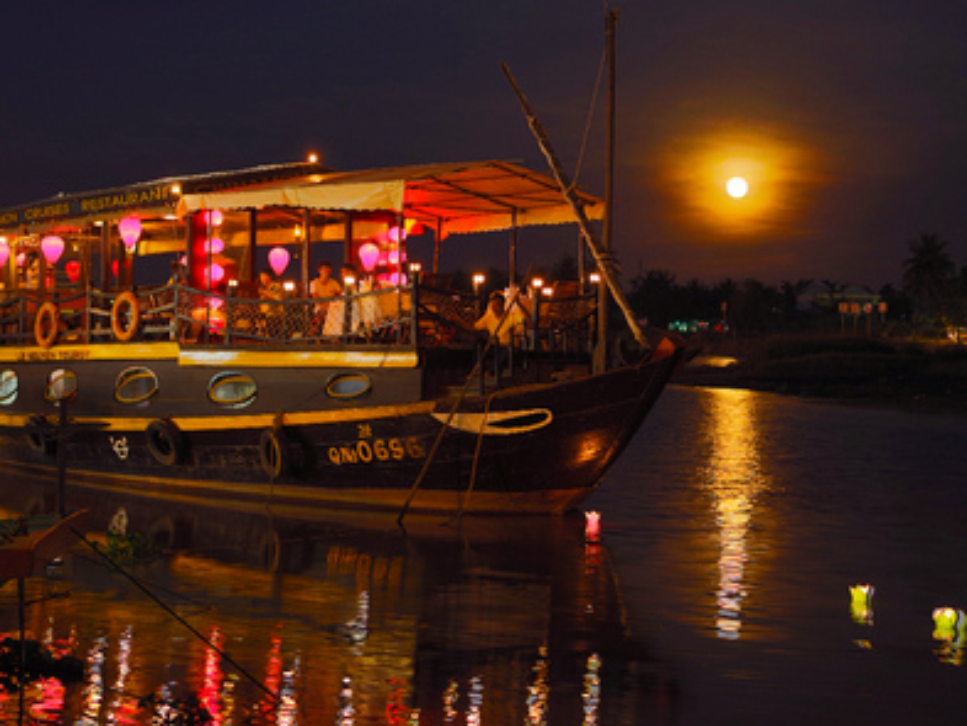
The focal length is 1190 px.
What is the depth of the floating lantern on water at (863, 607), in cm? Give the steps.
Edge pixels: (861, 584), (861, 624)
Physical size ≈ 35.5 cm
Apparent size = 624 - 584 = 40 px
Depth = focal length · physical size / apparent size = 1190 · 35.5 / 40 = 1056.1 cm
